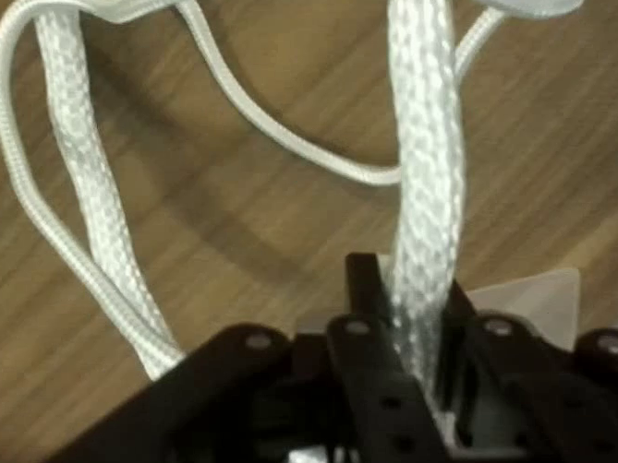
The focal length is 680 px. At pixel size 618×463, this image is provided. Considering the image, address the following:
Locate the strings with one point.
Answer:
(428, 102)

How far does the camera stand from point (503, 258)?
1.026 ft

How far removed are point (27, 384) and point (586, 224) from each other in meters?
0.259

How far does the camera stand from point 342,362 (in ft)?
0.378

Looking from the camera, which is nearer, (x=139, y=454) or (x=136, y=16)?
(x=139, y=454)

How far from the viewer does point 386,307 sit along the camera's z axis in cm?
15.0

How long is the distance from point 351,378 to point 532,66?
0.202 meters

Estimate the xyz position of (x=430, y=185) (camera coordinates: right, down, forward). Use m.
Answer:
(0.025, -0.010, 0.143)

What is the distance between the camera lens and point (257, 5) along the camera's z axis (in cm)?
23.5

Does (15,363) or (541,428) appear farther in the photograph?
(15,363)

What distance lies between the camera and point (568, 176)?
298mm

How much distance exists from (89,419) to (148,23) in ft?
0.605

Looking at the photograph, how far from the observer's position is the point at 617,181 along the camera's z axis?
0.999 feet

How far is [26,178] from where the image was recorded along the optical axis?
0.243 meters

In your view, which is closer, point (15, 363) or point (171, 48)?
point (171, 48)

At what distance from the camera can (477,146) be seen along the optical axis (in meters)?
0.281

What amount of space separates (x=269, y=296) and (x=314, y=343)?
17.1 cm

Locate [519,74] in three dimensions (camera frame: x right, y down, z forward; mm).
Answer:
(82, -62, 269)
